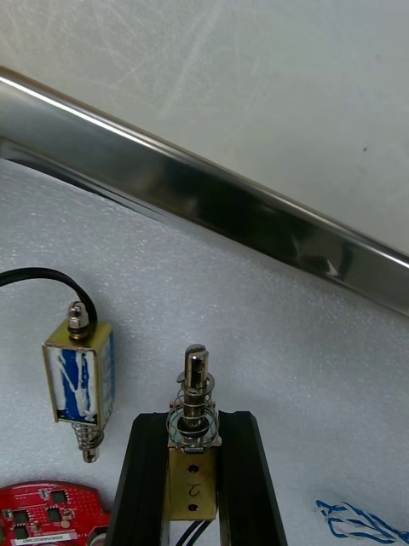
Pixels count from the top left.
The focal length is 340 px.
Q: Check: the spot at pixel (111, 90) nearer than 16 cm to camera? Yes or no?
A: Yes.
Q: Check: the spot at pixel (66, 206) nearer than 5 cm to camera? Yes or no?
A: No.
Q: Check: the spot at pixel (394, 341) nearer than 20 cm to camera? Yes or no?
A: Yes.
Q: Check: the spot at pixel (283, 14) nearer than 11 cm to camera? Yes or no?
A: Yes.
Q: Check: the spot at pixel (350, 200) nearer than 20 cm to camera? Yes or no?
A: Yes.
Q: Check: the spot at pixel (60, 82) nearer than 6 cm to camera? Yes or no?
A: No.
